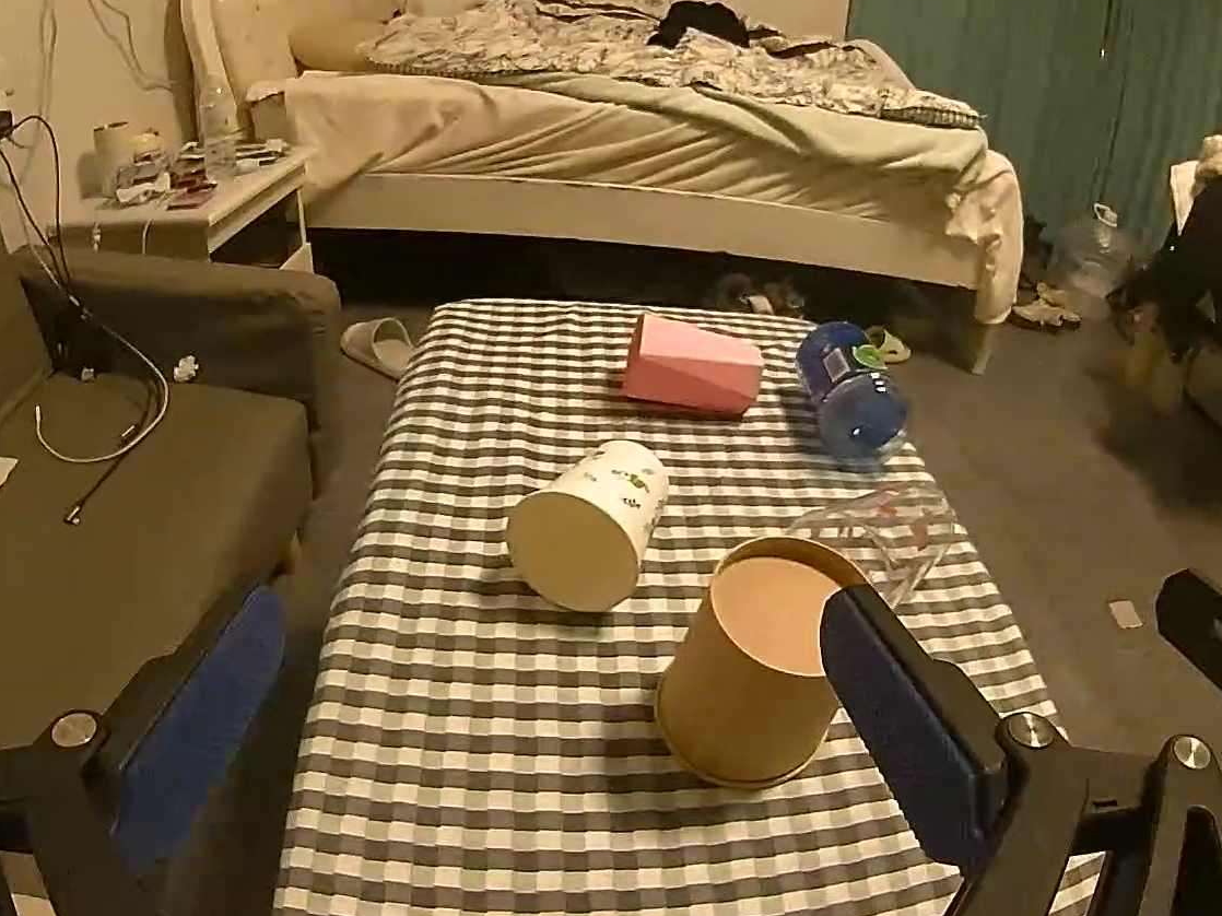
Q1. Which way should a virtual pan shift the view, left or right, so that the blue bottle at (862, 412) drifts toward the centre?
(1) left
(2) right
A1. 2

Q2. Someone facing the camera is told to glance toward the blue bottle at (862, 412). With 12 o'clock straight ahead, should they glance nearer 3 o'clock or 9 o'clock?
(1) 9 o'clock
(2) 3 o'clock
A2. 1

Q3. If this photo were rotated 180 degrees, which would then sit nearer the bottom edge, the white printed cup at (577, 536) or the brown paper cup at (741, 703)?
(1) the brown paper cup
(2) the white printed cup
A3. 2

Q4. If you read the image row by row starting at the bottom edge, which of the white printed cup at (577, 536) or the brown paper cup at (741, 703) comes up first?
(1) the white printed cup
(2) the brown paper cup
A4. 2

